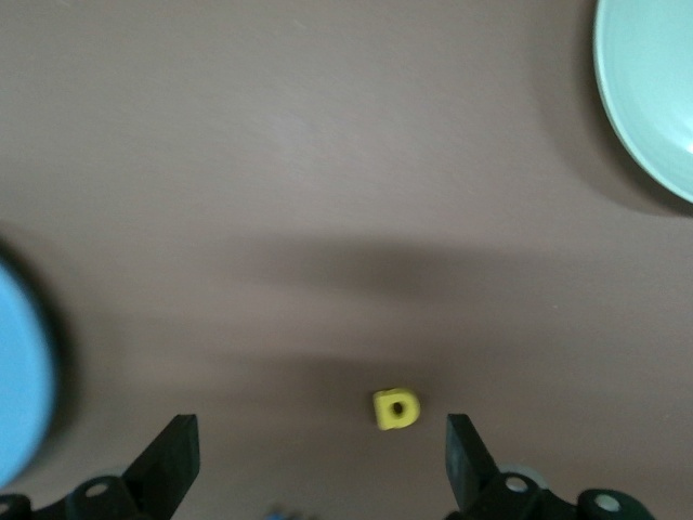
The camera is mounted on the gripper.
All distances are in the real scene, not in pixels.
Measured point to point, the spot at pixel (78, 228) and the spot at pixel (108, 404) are one hundred twenty millimetres apart.
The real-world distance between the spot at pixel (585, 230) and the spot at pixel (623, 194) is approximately thirty millimetres.
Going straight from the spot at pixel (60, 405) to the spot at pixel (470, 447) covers two hundred eighty-seven millimetres.
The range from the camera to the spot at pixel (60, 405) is two hundred eighty-four millimetres.
